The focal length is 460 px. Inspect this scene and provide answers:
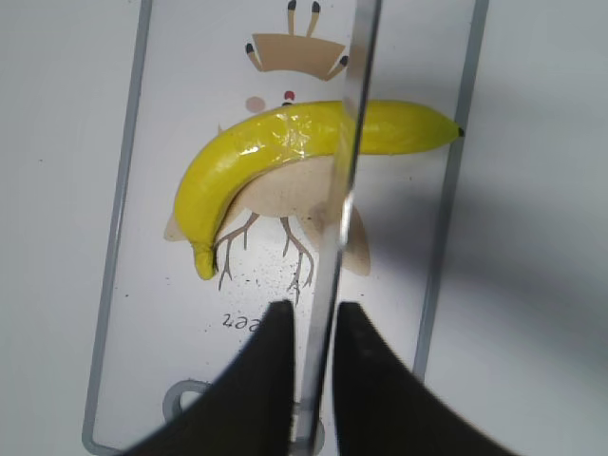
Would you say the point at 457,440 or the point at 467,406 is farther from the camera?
the point at 467,406

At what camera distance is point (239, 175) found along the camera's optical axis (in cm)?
27.7

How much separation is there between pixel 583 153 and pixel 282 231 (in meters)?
0.192

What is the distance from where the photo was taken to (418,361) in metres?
0.302

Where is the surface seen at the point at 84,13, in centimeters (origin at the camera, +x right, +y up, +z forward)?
(-15.3, 13.7, 32.4)

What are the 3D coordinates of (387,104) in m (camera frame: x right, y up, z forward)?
(0.046, 0.062, 0.267)

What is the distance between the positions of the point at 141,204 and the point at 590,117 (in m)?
0.293

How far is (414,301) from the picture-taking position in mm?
300

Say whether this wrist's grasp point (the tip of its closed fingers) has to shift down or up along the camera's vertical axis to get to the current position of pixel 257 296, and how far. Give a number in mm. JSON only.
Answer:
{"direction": "down", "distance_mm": 24}

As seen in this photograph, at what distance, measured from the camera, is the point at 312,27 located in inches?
11.72

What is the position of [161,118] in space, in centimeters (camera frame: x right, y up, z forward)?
(-9.8, 6.4, 31.6)

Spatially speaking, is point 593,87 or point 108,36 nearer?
point 593,87

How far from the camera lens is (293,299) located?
0.310 metres

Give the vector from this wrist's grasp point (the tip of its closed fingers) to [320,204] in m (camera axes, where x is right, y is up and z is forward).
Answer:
(0.007, 0.038, 0.184)

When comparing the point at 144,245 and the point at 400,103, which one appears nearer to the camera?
the point at 400,103

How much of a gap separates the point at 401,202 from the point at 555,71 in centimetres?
12.1

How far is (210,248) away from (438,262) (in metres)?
0.148

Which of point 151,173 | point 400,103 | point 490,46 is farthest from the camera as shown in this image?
point 151,173

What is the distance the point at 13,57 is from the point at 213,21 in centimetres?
15.0

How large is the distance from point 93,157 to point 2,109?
0.077 m

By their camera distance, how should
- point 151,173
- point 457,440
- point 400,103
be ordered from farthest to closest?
point 151,173, point 400,103, point 457,440

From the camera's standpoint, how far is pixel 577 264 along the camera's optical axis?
0.951 ft

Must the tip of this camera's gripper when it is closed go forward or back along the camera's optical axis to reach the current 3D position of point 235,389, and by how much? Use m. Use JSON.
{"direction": "back", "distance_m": 0.042}

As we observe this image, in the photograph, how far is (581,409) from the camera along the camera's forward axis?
0.965 ft

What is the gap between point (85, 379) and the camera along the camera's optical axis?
33.8cm

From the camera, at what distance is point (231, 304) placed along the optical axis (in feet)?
1.039

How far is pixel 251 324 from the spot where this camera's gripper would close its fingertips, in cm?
20.4
